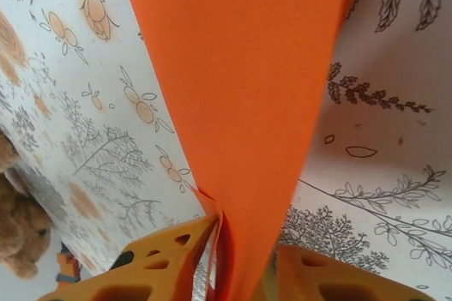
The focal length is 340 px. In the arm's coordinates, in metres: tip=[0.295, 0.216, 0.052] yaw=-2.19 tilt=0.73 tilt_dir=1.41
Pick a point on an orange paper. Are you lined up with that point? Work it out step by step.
Orange paper: pixel (241, 12)
Spot straight below the gripper: (268, 223)
Error right in the image ≈ -0.022 m
Error up in the image ≈ 0.054 m
Image right, in the arm's axes = (cos(yaw), sin(yaw)) = (cos(-2.19), sin(-2.19)) = (-0.580, -0.814)
Image up, in the arm's axes = (-sin(yaw), cos(yaw)) = (0.814, -0.580)
Move = error right × image right + error up × image up = -0.022 × (-0.580, -0.814) + 0.054 × (0.814, -0.580) = (0.057, -0.013) m
New position = tip + move = (0.295, 0.216) + (0.057, -0.013) = (0.352, 0.203) m
Distance to move = √(0.057² + (-0.013)²) = 0.058 m
Lined up (within 0.02 m)? 0.058 ≥ 0.02, so no
